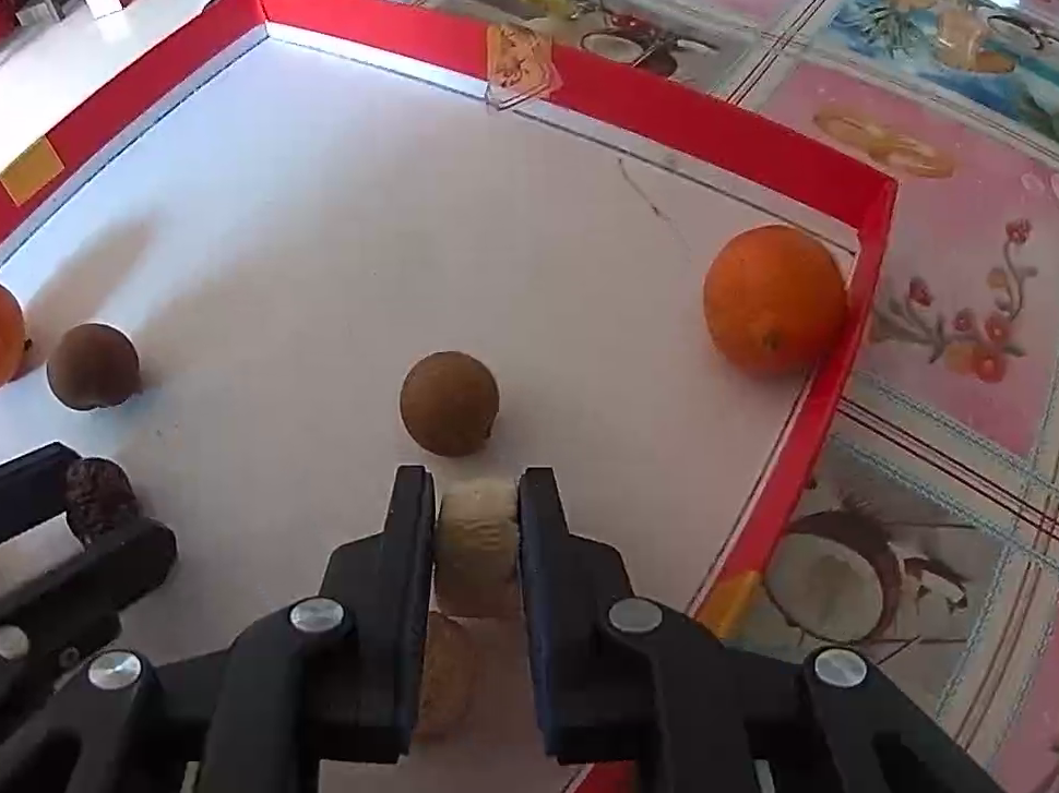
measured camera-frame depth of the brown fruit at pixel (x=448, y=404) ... 5 in
